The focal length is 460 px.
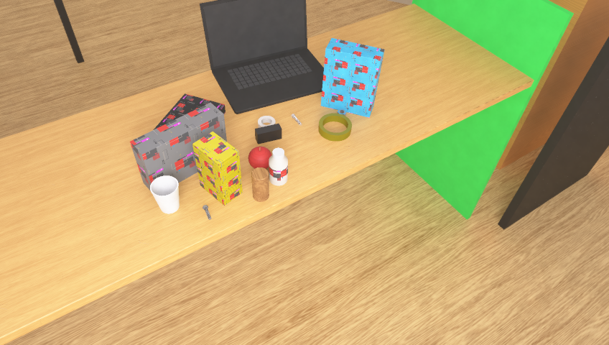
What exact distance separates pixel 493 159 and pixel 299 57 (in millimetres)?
914

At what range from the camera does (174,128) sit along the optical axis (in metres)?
1.146

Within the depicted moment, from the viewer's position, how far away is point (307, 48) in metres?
1.662

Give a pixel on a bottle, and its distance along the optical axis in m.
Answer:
[278, 167], 1.183 m

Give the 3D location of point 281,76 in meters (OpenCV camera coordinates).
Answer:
(-0.075, -0.319, 1.539)

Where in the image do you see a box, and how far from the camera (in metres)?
(218, 167), 1.076 metres

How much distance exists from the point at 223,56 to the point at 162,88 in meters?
0.225

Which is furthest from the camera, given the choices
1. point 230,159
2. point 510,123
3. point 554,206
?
point 554,206

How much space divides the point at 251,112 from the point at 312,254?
0.834 m

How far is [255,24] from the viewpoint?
1527 mm

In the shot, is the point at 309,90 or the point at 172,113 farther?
the point at 309,90

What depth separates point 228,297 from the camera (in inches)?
73.95

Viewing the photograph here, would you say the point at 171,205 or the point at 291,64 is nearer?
the point at 171,205

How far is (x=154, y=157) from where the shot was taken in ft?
3.649

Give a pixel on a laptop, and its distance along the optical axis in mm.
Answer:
(260, 52), 1591 mm

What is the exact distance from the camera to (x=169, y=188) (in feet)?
3.811

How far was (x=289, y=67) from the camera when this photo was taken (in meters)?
1.576

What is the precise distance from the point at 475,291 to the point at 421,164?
2.208ft

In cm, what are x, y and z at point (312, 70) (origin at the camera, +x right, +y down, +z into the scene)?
(2.6, -34.7, 157.2)

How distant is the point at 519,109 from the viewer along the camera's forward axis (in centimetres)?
170.5
